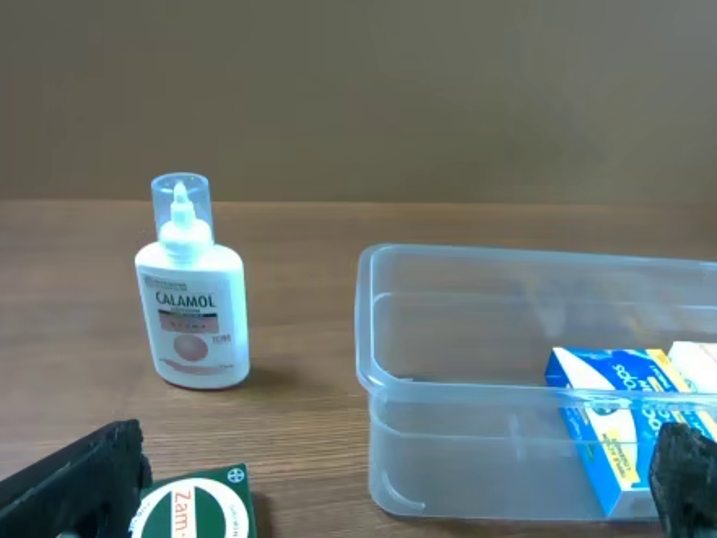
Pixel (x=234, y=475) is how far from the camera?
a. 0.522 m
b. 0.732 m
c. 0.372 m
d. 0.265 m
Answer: d.
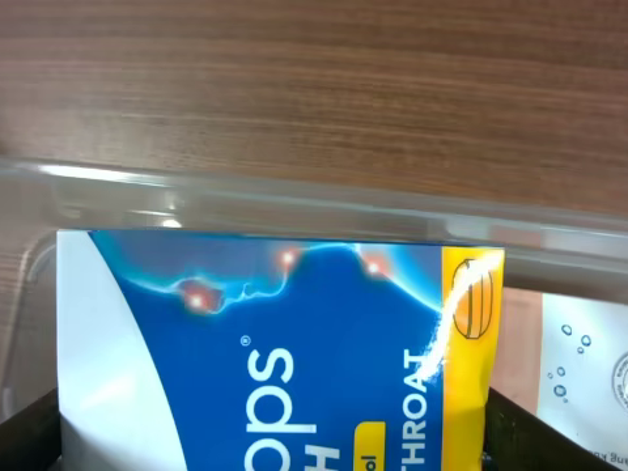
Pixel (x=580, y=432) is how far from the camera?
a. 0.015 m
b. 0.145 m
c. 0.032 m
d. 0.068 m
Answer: b.
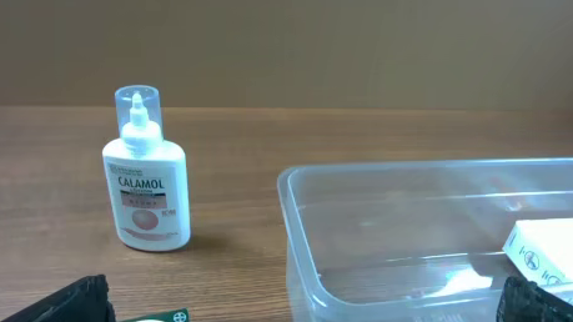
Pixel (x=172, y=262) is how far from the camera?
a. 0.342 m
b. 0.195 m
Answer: a.
